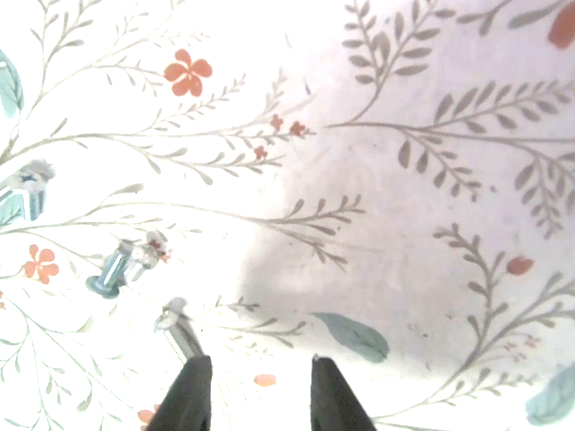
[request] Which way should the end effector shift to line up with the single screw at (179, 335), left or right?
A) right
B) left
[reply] B
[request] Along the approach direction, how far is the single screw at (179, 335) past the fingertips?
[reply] 1.9cm
